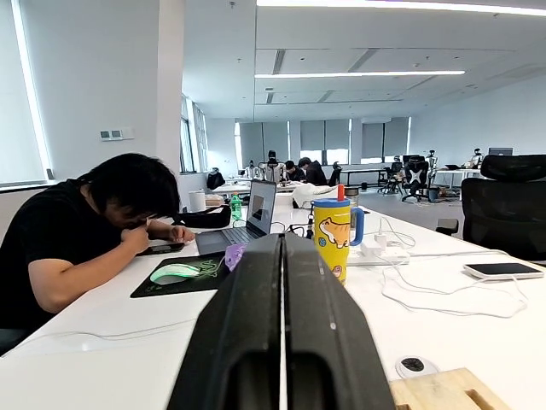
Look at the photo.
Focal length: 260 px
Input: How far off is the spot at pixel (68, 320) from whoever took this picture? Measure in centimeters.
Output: Around 52.2 cm.
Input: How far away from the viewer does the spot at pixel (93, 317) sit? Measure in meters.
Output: 0.529 m from the camera.
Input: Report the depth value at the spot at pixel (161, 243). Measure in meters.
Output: Depth: 1.023 m.
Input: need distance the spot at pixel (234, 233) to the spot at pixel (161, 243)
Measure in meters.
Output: Approximately 0.288 m.
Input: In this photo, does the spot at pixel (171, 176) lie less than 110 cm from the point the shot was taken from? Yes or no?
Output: Yes.
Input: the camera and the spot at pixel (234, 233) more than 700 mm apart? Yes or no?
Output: Yes.
